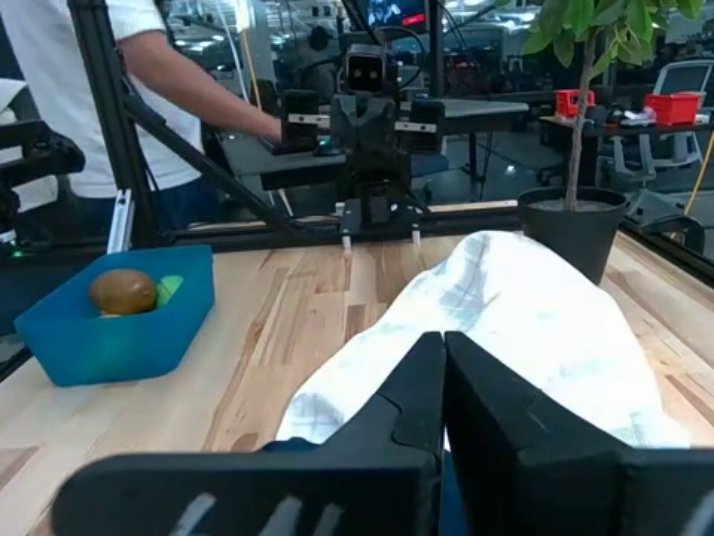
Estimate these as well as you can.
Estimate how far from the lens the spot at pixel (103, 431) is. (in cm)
39.0 centimeters

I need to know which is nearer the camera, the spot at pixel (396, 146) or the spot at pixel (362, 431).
the spot at pixel (362, 431)

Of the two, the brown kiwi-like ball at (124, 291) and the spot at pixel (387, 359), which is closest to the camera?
the spot at pixel (387, 359)

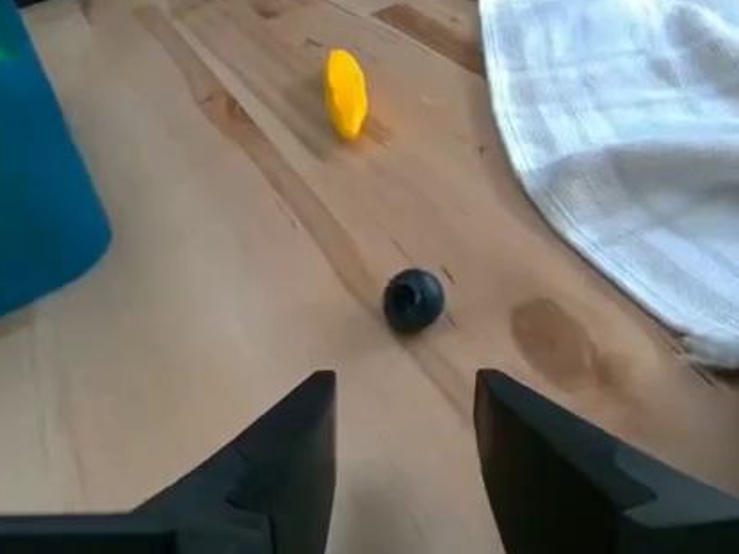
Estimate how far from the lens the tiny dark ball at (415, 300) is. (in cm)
14.0 centimeters

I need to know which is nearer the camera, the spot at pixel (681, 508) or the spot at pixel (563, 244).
the spot at pixel (681, 508)

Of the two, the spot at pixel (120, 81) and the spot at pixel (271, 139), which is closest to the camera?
the spot at pixel (271, 139)

